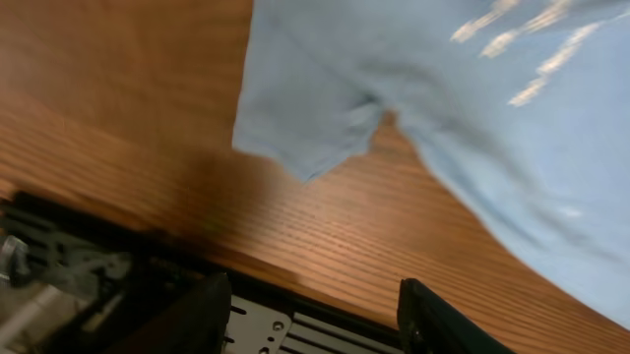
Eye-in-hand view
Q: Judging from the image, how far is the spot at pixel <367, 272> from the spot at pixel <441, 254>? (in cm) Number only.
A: 6.0
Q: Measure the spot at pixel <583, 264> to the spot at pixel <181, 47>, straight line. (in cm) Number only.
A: 31.9
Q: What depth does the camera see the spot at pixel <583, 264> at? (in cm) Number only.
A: 23.5
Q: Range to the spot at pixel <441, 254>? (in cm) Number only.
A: 24.5
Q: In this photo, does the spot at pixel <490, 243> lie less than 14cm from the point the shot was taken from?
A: No.
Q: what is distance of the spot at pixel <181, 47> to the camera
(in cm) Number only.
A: 19.7
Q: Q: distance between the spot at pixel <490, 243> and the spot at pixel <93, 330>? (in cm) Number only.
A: 27.6
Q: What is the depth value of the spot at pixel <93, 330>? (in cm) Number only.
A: 19.7
